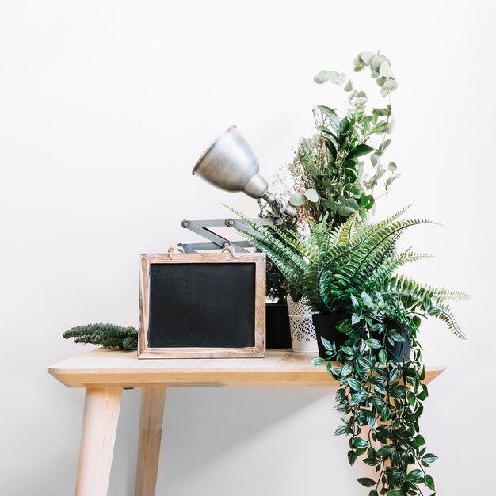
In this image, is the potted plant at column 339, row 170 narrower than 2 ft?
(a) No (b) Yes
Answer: b
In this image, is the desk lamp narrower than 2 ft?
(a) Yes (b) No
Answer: a
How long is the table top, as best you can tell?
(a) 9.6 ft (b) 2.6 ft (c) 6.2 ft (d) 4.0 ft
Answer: b
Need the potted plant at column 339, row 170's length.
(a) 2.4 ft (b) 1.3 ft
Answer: a
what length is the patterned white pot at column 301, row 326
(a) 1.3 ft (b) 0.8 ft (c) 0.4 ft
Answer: c
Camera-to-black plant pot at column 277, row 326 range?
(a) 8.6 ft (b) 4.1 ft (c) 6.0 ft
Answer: c
